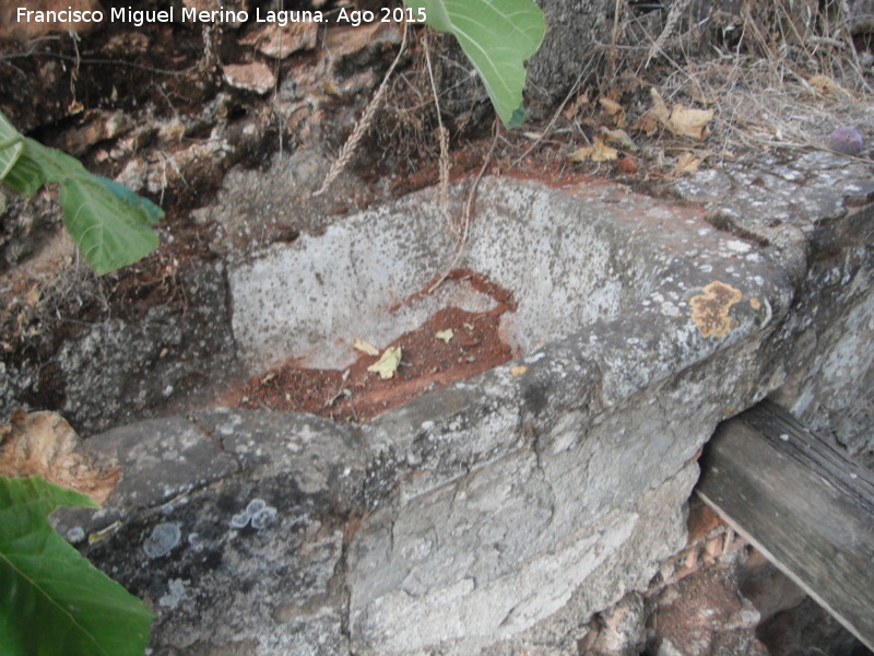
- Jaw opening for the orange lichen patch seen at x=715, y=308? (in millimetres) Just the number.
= 60
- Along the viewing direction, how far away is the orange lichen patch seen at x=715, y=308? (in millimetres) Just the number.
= 1216
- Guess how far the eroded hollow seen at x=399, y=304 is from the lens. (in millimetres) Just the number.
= 1551
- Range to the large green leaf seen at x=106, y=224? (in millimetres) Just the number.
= 1058
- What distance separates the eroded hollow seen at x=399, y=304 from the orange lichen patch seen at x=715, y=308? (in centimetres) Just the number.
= 48.1
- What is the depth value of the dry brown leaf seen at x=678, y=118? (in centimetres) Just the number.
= 154.6
